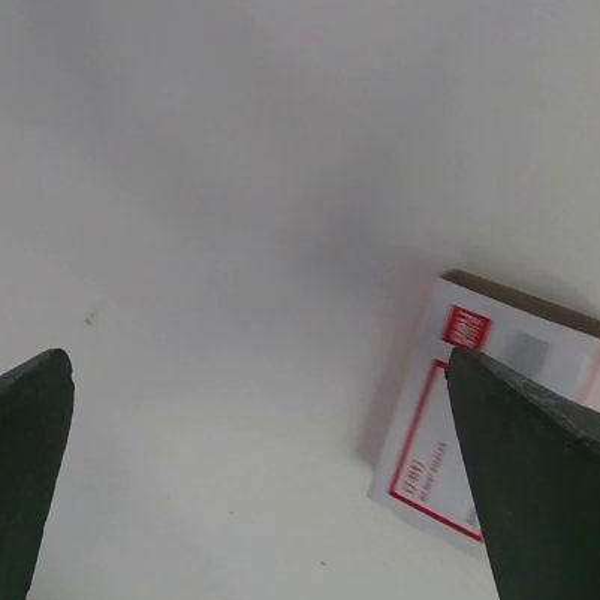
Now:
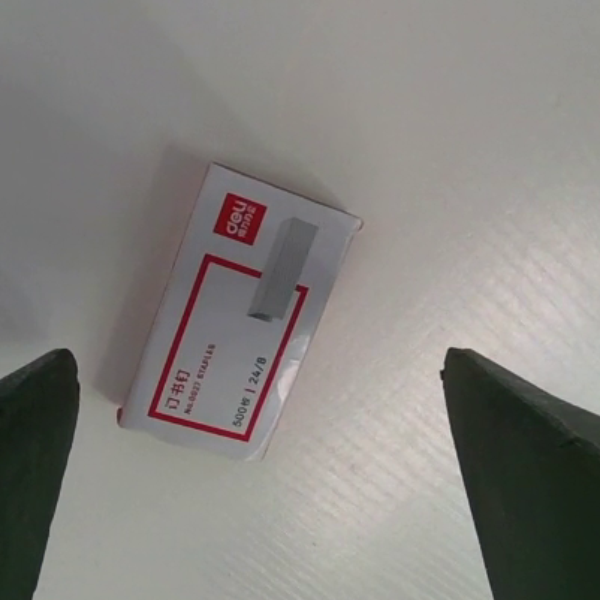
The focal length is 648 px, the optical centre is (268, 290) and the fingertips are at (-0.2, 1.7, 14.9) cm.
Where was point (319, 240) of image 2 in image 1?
[553, 356]
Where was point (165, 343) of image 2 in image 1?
[401, 434]
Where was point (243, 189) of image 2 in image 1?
[467, 302]
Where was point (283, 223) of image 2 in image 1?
[510, 337]
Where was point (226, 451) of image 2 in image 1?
[460, 544]
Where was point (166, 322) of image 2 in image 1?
[401, 416]
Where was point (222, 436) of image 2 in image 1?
[456, 530]
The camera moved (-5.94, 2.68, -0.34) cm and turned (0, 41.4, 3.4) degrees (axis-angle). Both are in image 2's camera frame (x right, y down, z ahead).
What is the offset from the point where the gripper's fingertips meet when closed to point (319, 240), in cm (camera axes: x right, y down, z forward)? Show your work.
In image 1: (553, 356)
Lens distortion: small
With the camera's turn undone = (553, 356) rotated by (0, -41.4, -3.4) degrees = (65, 351)
Parallax in x = 65 - 319 = -254 px
Pixels from centre = 65 - 268 = -203 px
Depth = (focal length * move right - pixels from centre * move ahead) / parallax = (648 * (-5.94) - (-203) * (-0.34)) / (-254) = (-3849.12 - 69.02) / (-254) = -3918.14 / (-254) = 15.4 cm
Right of the camera = (x - centre x) * depth / focal length = (319 - 268) * 15.4 / 648 = 1.2 cm
Down from the camera = (y - centre y) * depth / focal length = (240 - 290) * 15.4 / 648 = -1.2 cm
From the fingertips = (right, down, depth) - fingertips = (1.2, -1.2, 15.4) - (-0.2, 1.7, 14.9) = (1.4, -2.9, 0.5) cm
Is that point where the fingertips would close? no
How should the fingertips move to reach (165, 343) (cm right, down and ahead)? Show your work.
In image 1: (401, 434)
Lens distortion: small
With the camera's turn undone = (401, 434) rotated by (0, -41.4, -3.4) degrees = (-92, 458)
Parallax in x = -92 - 165 = -257 px
Pixels from centre = -92 - 268 = -360 px
Depth = (focal length * move right - pixels from centre * move ahead) / parallax = (648 * (-5.94) - (-360) * (-0.34)) / (-257) = (-3849.12 - 122.4) / (-257) = -3971.52 / (-257) = 15.5 cm
Right of the camera = (x - centre x) * depth / focal length = (165 - 268) * 15.5 / 648 = -2.5 cm
Down from the camera = (y - centre y) * depth / focal length = (343 - 290) * 15.5 / 648 = 1.3 cm
From the fingertips = (right, down, depth) - fingertips = (-2.5, 1.3, 15.5) - (-0.2, 1.7, 14.9) = (-2.3, -0.4, 0.6) cm
Is that point where the fingertips would close? maybe
